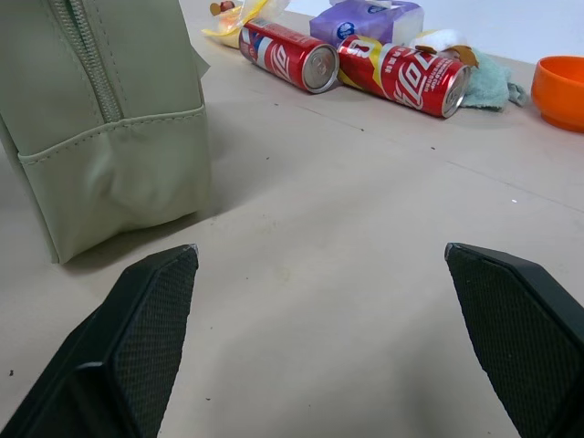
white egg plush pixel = white egg plush not found
larger camera distance the spot at (282, 254) or the spot at (172, 308) = spot at (282, 254)
top zipper in frame = true
the spot at (314, 124) z-depth (cm) = 36.3
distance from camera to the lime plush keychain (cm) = not in this picture
